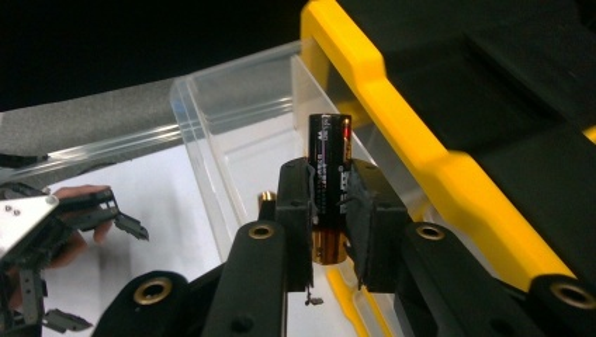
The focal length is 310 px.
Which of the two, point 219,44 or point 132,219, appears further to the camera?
point 219,44

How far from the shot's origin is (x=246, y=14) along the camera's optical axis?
1.13m

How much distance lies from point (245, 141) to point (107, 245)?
0.25 meters

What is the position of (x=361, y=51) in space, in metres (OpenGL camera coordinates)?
(0.033, 0.060, -0.156)

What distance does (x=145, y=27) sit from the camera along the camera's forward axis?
1098 mm

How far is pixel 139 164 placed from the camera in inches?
19.14

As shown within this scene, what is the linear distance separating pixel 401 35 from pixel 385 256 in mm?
135

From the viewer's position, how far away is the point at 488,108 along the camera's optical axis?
145 millimetres

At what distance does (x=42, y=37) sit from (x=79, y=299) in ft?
3.57

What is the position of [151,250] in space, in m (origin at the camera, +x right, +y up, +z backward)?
(-0.199, -0.113, -0.415)

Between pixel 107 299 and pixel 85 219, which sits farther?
pixel 107 299

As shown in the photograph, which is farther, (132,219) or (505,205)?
(132,219)

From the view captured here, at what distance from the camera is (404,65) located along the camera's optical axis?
0.526ft

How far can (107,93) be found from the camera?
145.2cm

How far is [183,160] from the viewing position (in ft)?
1.61

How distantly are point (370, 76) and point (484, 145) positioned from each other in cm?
6.2

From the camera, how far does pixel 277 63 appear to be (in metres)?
0.21
